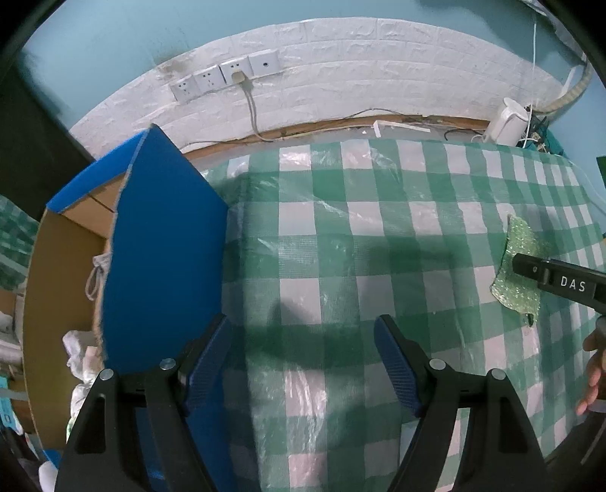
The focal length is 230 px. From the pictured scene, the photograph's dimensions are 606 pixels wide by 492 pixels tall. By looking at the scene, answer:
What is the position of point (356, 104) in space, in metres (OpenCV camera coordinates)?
(0.186, -0.505, 0.645)

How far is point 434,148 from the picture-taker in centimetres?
19.7

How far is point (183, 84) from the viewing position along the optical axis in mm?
490

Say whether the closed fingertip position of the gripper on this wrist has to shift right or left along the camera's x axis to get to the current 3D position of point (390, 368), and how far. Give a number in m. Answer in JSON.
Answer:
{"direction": "right", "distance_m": 0.038}

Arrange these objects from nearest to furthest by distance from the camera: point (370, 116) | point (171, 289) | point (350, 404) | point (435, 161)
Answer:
point (171, 289), point (350, 404), point (435, 161), point (370, 116)

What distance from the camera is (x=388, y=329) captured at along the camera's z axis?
94 mm

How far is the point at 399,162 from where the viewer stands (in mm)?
200

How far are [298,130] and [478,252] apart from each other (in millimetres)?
724

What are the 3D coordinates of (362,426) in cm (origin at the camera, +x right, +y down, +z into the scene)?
(4.6, 12.9, 13.5)

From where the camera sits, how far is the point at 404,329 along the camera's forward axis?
16.3cm

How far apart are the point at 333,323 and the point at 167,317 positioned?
0.371 ft

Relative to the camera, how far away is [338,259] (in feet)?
0.597

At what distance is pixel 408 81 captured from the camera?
1.768ft

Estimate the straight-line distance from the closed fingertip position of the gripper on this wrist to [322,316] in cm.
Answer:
4.1

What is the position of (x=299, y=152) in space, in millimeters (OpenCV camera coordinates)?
(-2, -99, 210)

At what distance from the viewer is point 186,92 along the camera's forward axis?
0.517m

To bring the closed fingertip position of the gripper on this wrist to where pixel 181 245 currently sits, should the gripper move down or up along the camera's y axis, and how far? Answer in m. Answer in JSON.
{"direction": "up", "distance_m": 0.041}

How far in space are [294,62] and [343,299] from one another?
66.3cm

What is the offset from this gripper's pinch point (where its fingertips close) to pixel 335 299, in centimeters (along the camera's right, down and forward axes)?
(2.6, -0.1, 4.1)

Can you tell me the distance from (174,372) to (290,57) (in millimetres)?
718

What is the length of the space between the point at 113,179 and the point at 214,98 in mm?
617

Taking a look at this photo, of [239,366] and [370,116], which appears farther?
[370,116]

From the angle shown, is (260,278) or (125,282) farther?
(260,278)

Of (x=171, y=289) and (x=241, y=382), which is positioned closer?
(x=171, y=289)

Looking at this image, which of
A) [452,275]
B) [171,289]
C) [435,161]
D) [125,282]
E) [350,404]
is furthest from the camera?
[435,161]

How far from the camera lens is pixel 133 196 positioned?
0.293ft

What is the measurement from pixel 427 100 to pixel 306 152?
2.441ft
